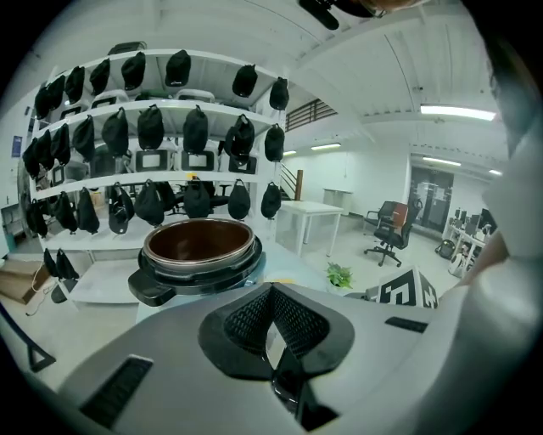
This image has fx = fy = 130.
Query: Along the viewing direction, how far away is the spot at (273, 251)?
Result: 0.62 m.
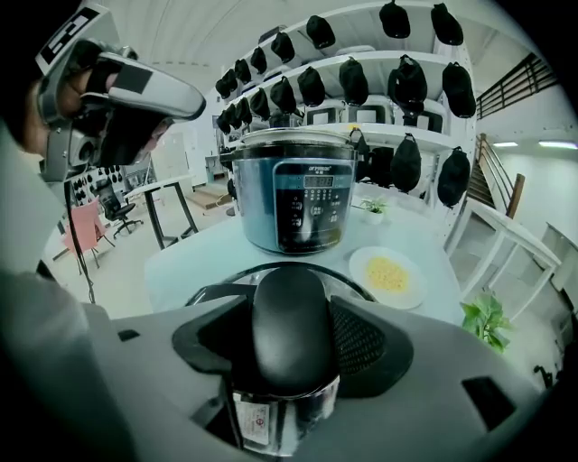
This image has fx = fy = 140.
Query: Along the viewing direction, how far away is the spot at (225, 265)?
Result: 0.25 m.
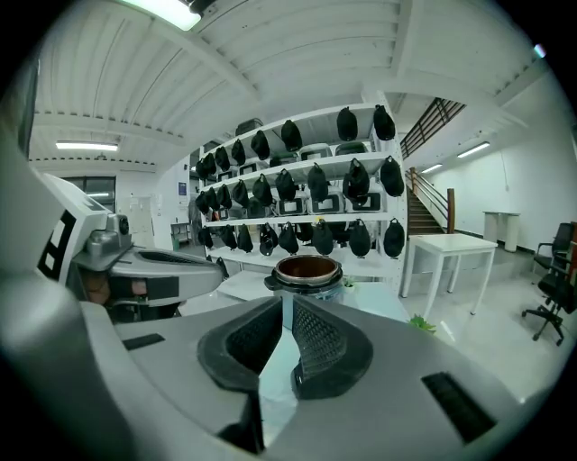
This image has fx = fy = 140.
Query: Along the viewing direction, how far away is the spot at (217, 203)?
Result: 1.36 m.
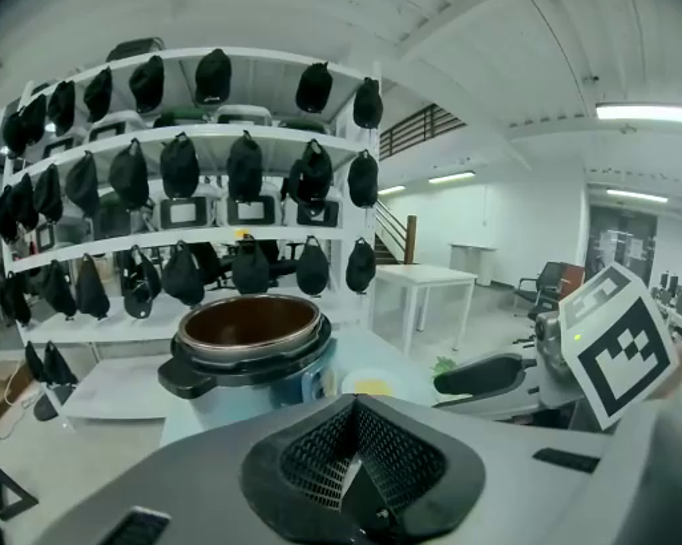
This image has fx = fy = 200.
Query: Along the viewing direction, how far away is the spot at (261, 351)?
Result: 0.21 m.
